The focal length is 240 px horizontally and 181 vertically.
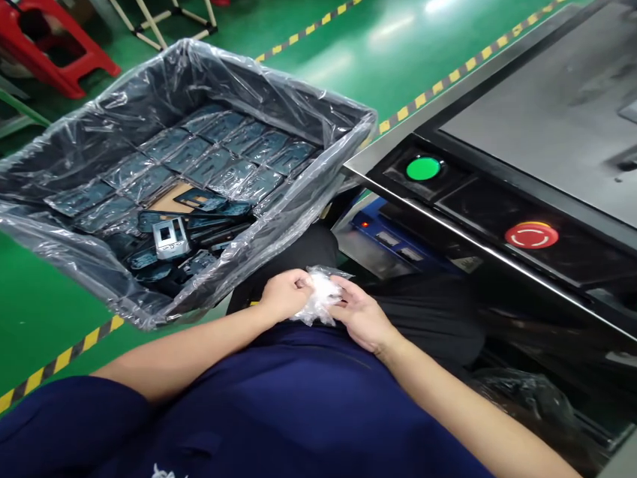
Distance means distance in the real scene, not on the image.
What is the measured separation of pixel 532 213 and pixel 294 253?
331mm

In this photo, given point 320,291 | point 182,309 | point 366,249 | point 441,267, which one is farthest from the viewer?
point 366,249

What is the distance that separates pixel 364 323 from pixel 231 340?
0.583 ft

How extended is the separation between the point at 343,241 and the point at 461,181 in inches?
24.08

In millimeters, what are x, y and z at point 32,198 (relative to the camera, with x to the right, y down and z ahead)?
(-621, -119, 407)

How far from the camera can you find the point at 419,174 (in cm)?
33.2

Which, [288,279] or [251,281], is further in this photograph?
[251,281]

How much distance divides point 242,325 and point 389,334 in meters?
0.194

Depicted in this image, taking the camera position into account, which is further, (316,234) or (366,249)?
(366,249)

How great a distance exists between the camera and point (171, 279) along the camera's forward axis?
1.440 ft

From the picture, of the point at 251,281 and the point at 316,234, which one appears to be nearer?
the point at 251,281

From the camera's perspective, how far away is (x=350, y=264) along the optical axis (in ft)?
3.516

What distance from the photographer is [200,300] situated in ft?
1.147

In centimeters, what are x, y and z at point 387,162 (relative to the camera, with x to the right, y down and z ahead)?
(9.0, -13.7, 34.2)

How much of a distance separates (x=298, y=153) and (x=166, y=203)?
376 millimetres

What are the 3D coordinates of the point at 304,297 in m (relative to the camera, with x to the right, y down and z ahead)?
(-0.023, 0.116, 0.353)

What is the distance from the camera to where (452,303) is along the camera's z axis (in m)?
0.490

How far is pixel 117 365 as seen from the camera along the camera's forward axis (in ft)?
0.678

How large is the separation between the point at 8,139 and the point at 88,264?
1701 mm

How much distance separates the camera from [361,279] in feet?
3.551

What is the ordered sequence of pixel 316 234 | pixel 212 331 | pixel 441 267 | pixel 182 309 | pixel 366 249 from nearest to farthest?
1. pixel 212 331
2. pixel 182 309
3. pixel 316 234
4. pixel 441 267
5. pixel 366 249

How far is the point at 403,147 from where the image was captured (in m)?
0.322

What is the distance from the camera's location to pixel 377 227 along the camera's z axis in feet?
2.746
